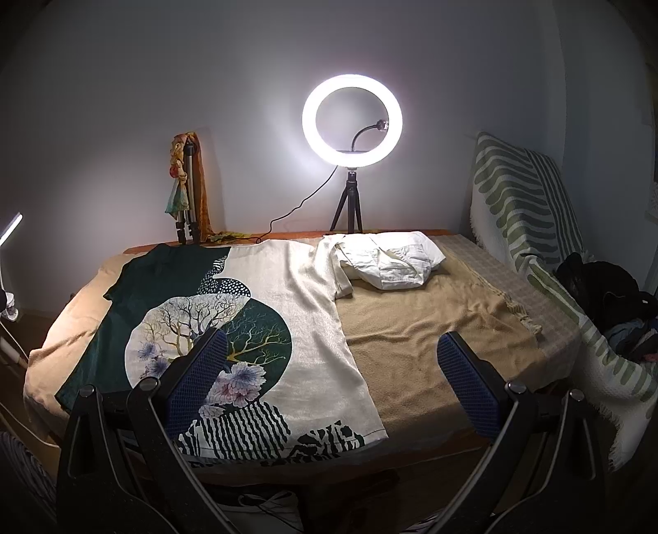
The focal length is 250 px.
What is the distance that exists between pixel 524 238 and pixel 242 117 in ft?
3.041

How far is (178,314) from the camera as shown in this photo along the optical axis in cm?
40.5

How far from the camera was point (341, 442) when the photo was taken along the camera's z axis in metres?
0.227

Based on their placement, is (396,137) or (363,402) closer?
(363,402)

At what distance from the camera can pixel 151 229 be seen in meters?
0.694

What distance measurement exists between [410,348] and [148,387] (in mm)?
360

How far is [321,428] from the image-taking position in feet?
0.795

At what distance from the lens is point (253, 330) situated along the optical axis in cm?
38.7

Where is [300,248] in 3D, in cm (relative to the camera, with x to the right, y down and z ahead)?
(-7.6, -3.1, 65.1)

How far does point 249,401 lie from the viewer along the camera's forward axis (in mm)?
267

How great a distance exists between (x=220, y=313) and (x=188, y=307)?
0.243 ft

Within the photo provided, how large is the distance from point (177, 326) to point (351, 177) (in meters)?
0.583

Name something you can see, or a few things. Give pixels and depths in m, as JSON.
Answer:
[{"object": "crumpled white garment", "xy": [391, 259], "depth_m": 0.565}, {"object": "tan towel", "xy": [420, 341], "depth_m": 0.370}]

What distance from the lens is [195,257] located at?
59.8 cm

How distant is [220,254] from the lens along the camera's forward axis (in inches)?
24.48

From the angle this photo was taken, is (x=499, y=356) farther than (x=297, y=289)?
No

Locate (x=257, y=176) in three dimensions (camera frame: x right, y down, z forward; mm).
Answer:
(-217, -249, 705)

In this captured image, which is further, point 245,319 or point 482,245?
point 482,245
